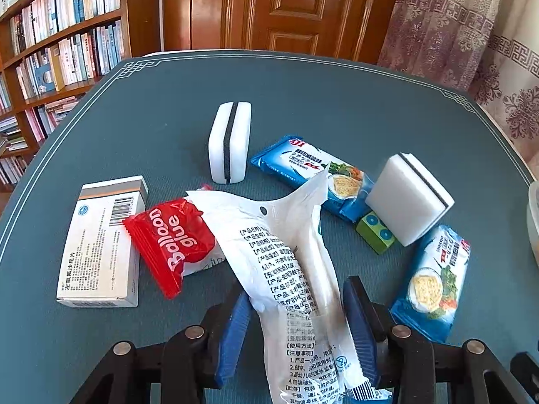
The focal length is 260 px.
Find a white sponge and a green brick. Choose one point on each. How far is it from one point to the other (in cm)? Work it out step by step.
White sponge: pixel (230, 142), depth: about 17.5 cm
Green brick: pixel (376, 231), depth: about 18.2 cm
Gap in the image plane: about 12.4 cm
Depth gap = 18.2 - 17.5 = 0.7 cm
Straight-line distance = sqrt(gap in the image plane^2 + depth gap^2) = sqrt(12.4^2 + 0.7^2) = 12.4 cm
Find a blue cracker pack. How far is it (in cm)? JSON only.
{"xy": [298, 166], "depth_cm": 20.1}
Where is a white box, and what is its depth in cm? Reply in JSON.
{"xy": [100, 248], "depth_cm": 13.4}
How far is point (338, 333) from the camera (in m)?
0.104
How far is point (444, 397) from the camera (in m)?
0.124
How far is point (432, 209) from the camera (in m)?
0.148
